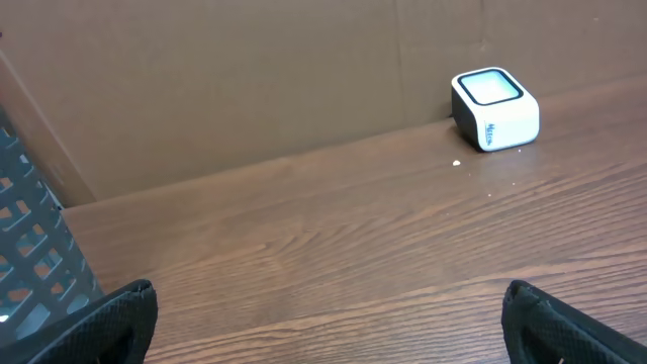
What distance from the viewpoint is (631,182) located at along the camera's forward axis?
36.0 centimetres

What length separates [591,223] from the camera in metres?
0.323

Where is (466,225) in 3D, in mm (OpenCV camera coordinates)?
(155, 47, 359)

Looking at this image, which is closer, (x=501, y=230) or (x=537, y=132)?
(x=501, y=230)

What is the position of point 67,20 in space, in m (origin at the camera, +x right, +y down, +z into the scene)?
(-0.419, -0.265, 0.528)

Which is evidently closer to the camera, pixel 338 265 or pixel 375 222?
pixel 338 265

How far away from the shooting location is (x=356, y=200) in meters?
0.450

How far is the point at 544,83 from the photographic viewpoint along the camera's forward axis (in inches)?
23.99

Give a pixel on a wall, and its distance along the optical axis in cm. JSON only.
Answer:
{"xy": [253, 82], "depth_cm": 58.7}

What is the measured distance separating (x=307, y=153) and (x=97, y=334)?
55.8 centimetres

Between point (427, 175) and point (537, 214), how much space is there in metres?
0.149

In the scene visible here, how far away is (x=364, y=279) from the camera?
1.069ft

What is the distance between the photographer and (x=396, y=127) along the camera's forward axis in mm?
639

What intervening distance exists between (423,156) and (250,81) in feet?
1.075

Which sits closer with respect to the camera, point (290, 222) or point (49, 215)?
point (49, 215)

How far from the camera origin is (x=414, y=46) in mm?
568

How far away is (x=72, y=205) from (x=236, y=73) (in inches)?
18.62

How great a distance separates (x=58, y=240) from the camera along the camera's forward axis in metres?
0.257
